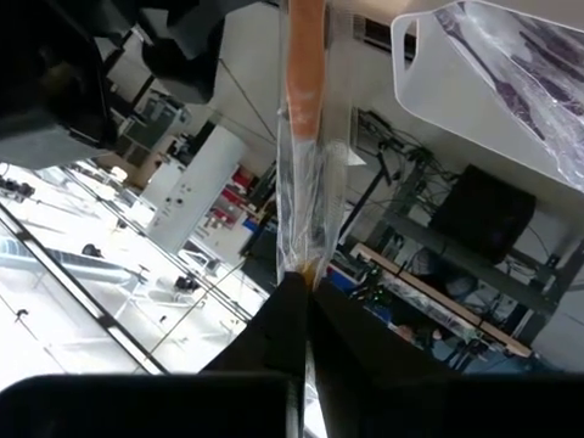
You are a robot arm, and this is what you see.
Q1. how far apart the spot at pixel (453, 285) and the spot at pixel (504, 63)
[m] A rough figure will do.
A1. About 2.7 meters apart.

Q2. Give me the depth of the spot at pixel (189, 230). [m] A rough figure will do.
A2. 4.4 meters from the camera.

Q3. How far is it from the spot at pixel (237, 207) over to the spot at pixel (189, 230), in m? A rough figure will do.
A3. That's roughly 0.6 meters.

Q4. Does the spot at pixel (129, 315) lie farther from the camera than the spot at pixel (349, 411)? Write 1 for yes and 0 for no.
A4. 1

